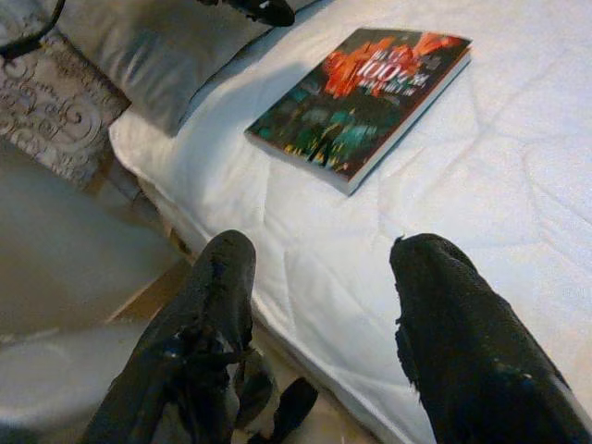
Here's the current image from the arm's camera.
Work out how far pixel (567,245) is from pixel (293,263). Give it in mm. 200
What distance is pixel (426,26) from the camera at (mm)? 433
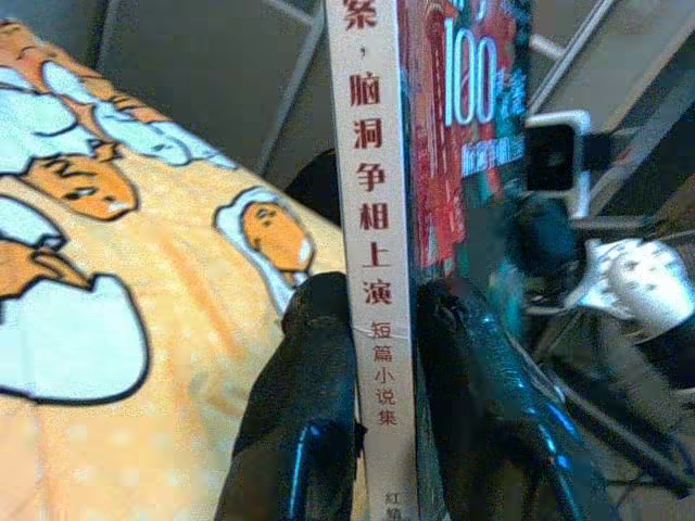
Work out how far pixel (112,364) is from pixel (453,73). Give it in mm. 328
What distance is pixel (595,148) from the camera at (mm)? 250
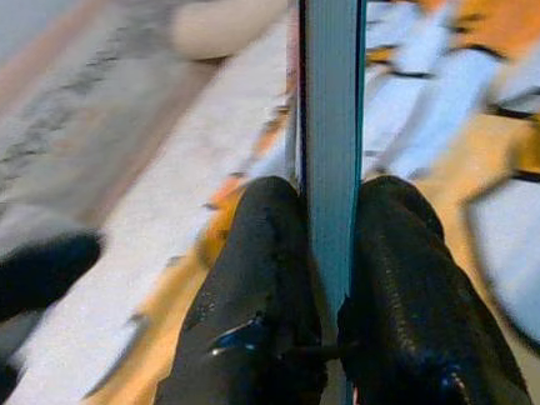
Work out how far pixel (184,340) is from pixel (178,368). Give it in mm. 4
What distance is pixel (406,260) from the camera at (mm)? 70
